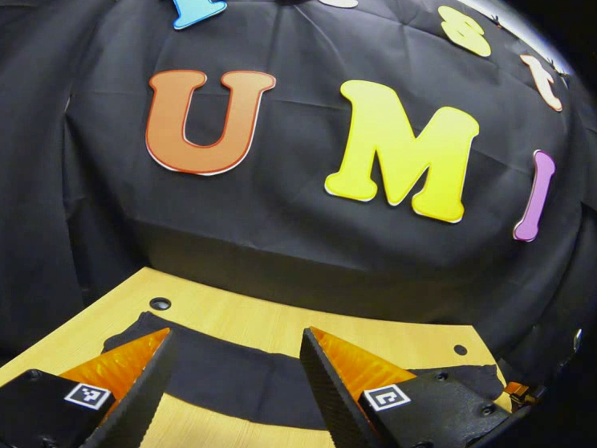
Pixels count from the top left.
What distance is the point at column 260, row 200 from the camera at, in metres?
I'd estimate 0.556 metres.
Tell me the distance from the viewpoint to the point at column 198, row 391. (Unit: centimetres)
Looks like 33.5 centimetres.
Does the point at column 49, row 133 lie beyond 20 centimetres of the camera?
Yes
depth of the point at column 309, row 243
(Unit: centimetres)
The camera is 57.6 centimetres from the point at column 309, row 243.
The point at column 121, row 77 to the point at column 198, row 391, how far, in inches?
Roughly 34.0 inches in a straight line.
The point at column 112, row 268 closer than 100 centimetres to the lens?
Yes
